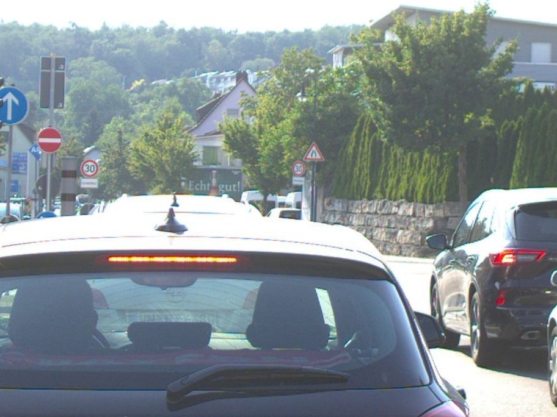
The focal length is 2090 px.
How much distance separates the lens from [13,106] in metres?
32.5

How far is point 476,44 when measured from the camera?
206 feet

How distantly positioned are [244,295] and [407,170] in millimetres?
69428

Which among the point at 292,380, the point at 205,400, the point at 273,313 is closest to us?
the point at 205,400

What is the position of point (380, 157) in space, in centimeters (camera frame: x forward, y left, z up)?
(7875, -383, 189)

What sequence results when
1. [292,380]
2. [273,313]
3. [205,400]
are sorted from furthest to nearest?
[273,313]
[292,380]
[205,400]

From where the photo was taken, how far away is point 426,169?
232ft

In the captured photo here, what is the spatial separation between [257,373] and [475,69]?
186 ft

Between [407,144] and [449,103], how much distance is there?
44.0ft

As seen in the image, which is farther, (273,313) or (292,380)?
(273,313)

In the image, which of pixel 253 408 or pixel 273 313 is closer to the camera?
pixel 253 408

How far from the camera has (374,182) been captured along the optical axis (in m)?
79.6

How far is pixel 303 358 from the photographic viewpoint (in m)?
5.54

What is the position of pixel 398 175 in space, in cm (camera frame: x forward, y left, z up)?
(7557, -431, 116)

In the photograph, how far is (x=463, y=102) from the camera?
61.9 metres

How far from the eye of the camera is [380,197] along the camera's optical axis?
7822 centimetres

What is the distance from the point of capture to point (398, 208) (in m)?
73.7

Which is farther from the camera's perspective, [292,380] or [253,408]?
[292,380]

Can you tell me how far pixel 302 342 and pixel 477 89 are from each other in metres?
56.6

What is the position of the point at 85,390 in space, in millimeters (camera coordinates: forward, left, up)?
(4911, 455, -426)

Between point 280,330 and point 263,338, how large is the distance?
0.10 metres

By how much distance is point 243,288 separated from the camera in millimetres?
5310

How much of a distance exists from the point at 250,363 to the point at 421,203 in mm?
65684
